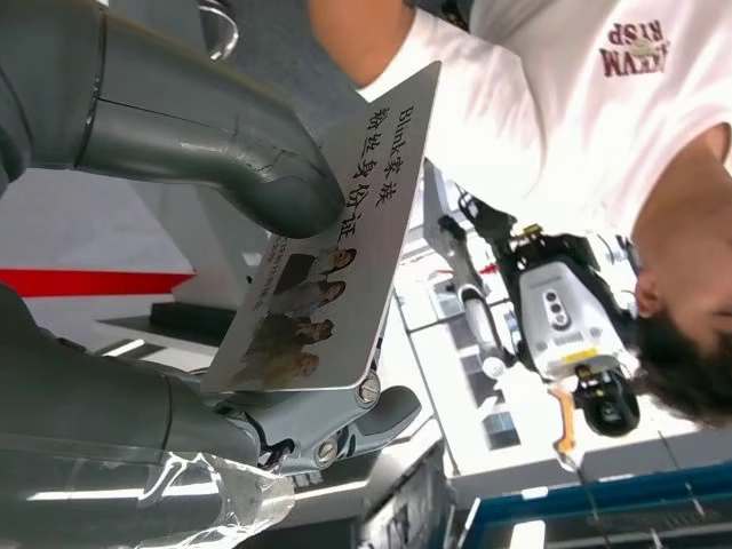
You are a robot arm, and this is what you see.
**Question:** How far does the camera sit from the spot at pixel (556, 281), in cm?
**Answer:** 173.3

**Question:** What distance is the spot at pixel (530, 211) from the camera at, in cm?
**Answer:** 69.4

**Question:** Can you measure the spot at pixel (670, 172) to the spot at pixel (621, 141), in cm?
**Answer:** 8.4

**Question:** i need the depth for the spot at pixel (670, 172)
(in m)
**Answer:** 0.682

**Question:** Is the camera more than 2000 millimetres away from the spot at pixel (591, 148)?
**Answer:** No

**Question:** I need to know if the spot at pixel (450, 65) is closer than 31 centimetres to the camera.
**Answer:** No

